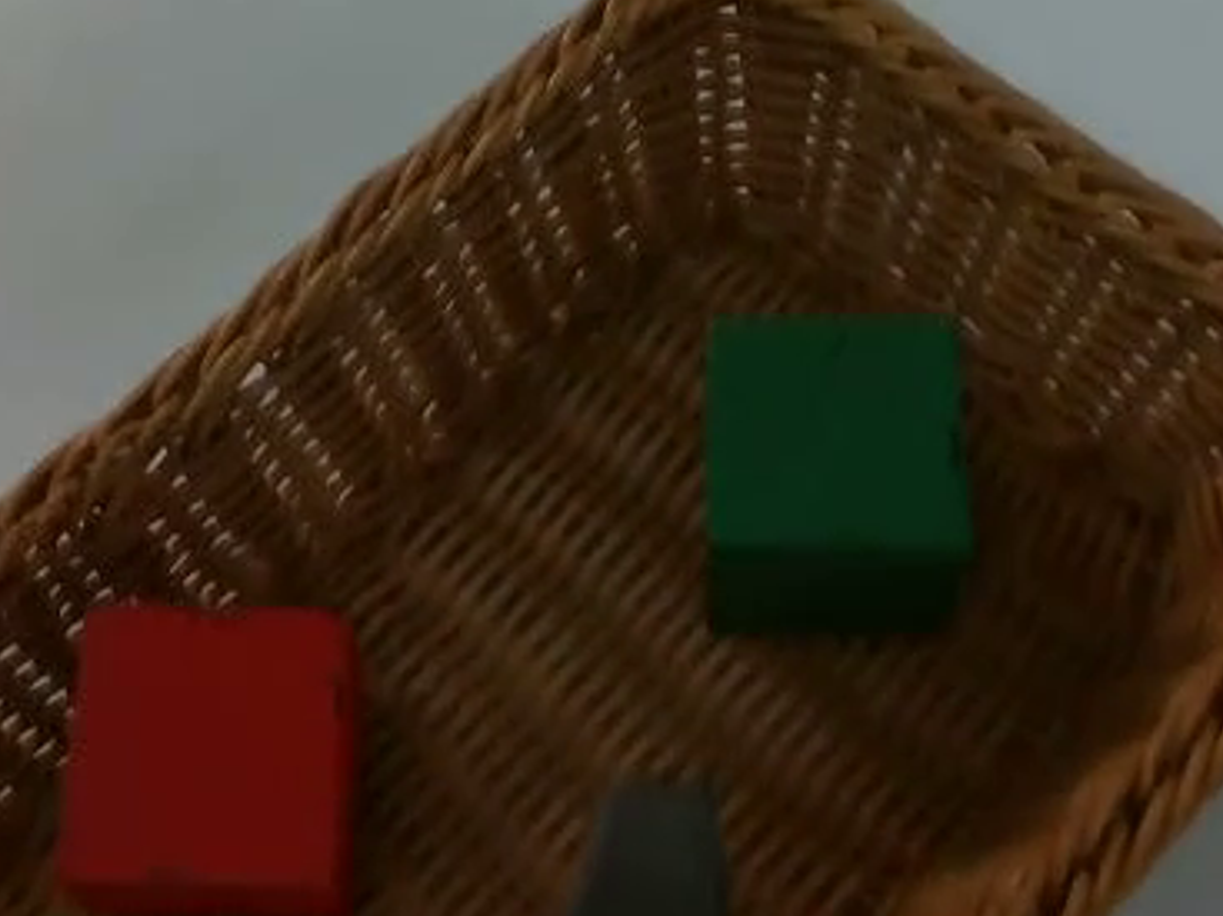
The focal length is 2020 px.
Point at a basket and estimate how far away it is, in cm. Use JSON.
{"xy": [1068, 178], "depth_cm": 40.4}
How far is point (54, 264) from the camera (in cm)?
48.5
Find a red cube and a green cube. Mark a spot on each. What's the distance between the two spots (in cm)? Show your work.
Red cube: pixel (204, 757), depth: about 36.0 cm
Green cube: pixel (834, 461), depth: about 38.0 cm
Difference in the image plane: about 12.5 cm
Depth difference = 38.0 - 36.0 = 2.0 cm
Distance = sqrt(difference in the image plane^2 + depth difference^2) = sqrt(12.5^2 + 2.0^2) = 12.7 cm
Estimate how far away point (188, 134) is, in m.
0.501
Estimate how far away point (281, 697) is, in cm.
36.4
